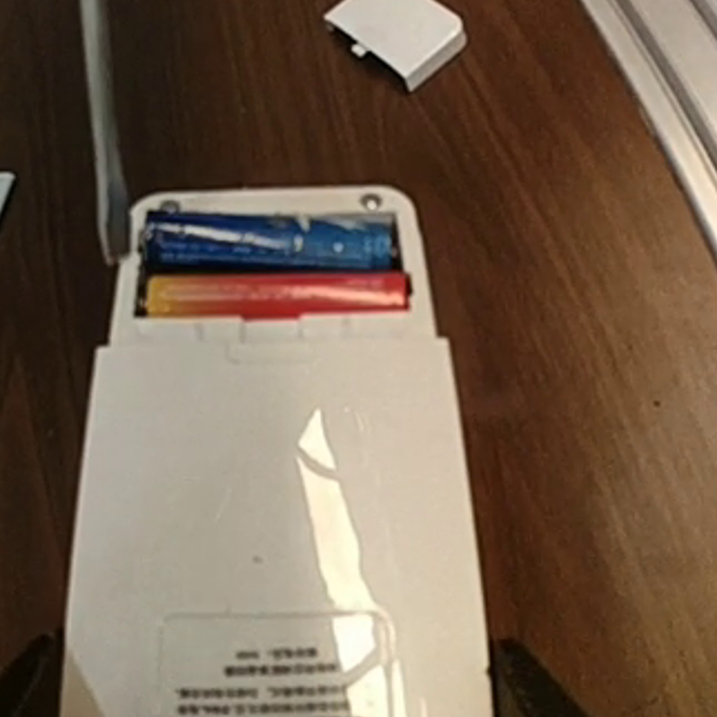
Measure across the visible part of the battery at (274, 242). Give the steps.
Physical span: about 4.3 cm
Endpoints: (143, 242), (395, 242)
Span in the image = 395 - 143 = 252 px
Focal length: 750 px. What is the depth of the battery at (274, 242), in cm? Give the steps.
Depth = focal length * physical span / span in the image = 750 * 4.3 / 252 = 12.8 cm
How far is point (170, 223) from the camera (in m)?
0.130
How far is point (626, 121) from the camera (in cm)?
24.7
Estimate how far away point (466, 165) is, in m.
0.265
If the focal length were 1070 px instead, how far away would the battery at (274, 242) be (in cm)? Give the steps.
Depth = focal length * physical span / span in the image = 1070 * 4.3 / 252 = 18.3 cm
